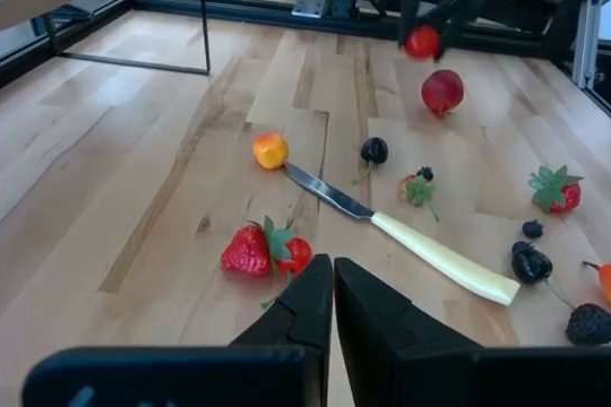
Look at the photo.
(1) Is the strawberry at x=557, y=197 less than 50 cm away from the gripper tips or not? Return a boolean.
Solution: true
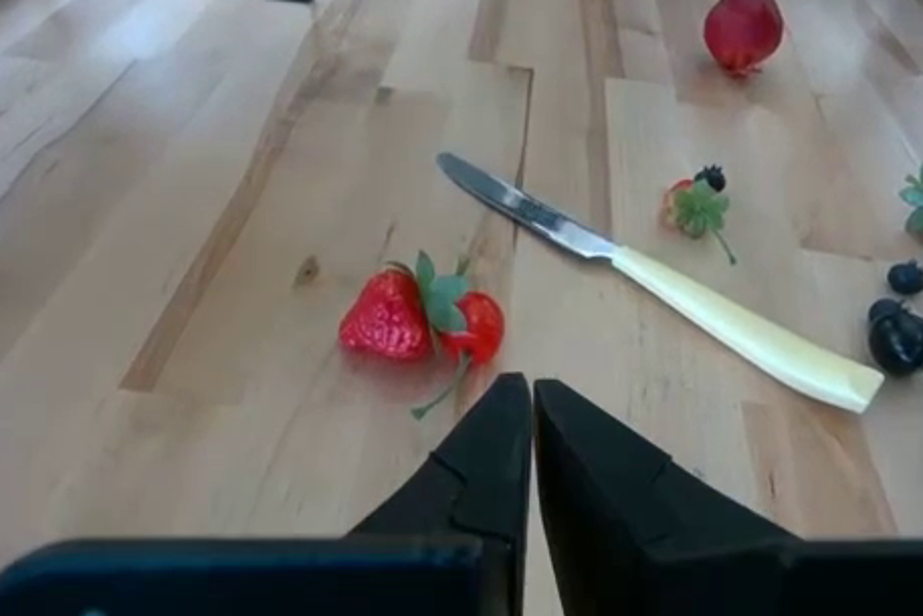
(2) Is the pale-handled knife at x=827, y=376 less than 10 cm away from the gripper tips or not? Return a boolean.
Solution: false
